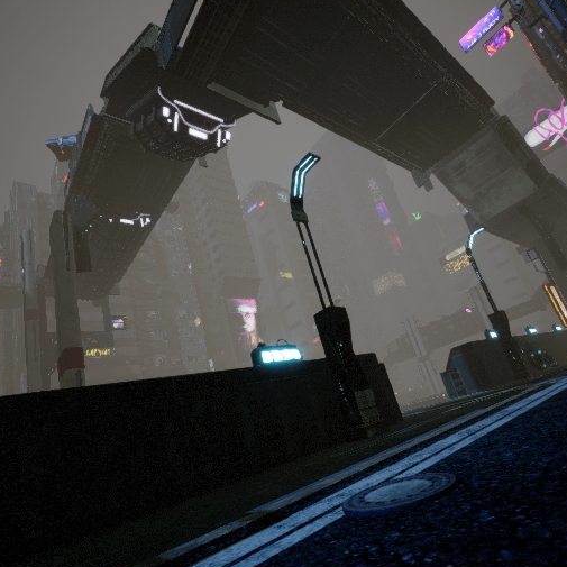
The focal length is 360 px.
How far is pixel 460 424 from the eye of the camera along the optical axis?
4860 mm

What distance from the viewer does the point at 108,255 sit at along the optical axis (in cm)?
2703

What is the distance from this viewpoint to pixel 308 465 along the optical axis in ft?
17.7

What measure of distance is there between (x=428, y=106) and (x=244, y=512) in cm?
2105

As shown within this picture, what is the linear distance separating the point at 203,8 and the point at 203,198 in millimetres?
72549

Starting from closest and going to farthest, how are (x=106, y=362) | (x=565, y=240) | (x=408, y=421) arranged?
(x=408, y=421)
(x=565, y=240)
(x=106, y=362)

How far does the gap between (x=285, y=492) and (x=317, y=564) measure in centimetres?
226

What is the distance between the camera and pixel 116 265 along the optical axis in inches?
1122

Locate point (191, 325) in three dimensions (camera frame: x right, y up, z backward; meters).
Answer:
(-17.61, -8.27, -69.31)

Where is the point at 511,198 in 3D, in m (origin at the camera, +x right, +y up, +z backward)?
(16.21, 5.96, -25.50)

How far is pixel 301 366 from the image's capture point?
8191 mm

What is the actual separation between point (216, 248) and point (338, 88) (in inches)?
2490

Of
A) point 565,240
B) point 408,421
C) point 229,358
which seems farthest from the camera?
point 229,358

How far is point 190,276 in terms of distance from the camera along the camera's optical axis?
74.4 metres

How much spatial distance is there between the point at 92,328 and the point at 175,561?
60.8m

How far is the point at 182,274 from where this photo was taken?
241 feet

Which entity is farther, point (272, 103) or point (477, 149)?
point (477, 149)

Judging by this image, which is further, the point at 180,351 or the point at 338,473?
the point at 180,351

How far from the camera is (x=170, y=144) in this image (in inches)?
703

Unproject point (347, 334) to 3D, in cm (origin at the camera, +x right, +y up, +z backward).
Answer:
(154, -124, -848)

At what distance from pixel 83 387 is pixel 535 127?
8377 centimetres

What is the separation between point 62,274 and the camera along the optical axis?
753 inches

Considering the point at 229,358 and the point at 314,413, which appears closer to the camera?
the point at 314,413
